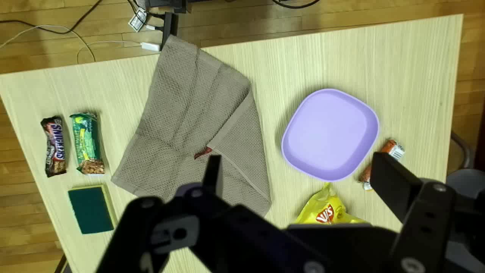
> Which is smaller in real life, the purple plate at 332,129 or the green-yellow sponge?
The green-yellow sponge
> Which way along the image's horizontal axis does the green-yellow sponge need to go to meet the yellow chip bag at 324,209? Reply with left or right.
Right
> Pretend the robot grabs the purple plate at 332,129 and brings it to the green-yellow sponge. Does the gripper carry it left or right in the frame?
Left
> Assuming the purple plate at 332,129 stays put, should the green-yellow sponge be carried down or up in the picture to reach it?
Up
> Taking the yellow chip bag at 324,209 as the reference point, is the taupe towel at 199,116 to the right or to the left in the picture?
Left
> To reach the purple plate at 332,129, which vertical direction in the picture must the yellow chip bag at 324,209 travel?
Up
